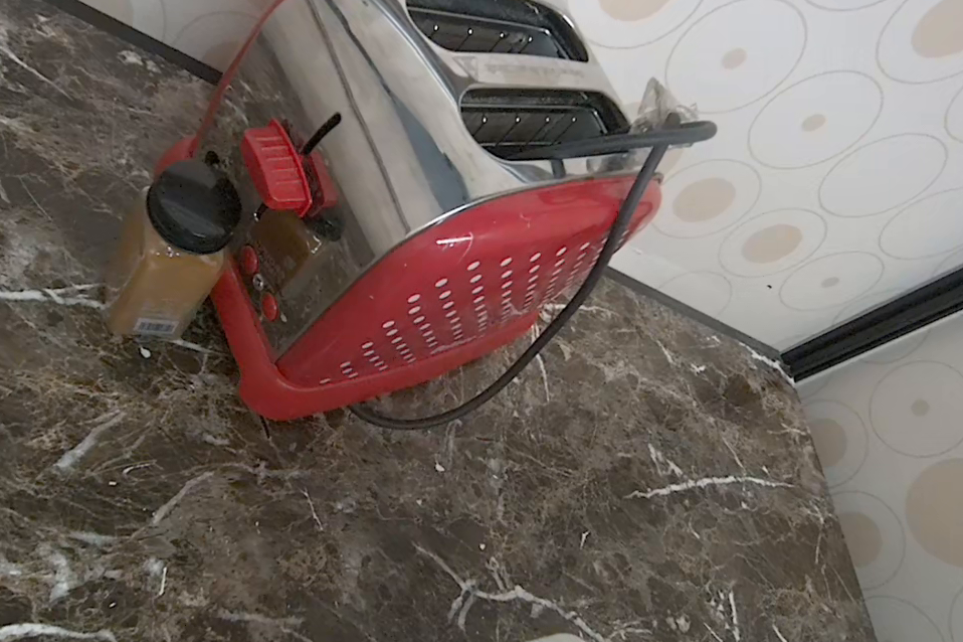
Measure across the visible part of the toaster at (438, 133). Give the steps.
Physical size ≈ 27.7 cm
Endpoints: (223, 327), (568, 17)
Size in the image = √((568 − 223)² + (327 − 17)²) = 464 px
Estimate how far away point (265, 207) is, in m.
0.352
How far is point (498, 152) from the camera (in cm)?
35.4
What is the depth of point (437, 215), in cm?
30.1
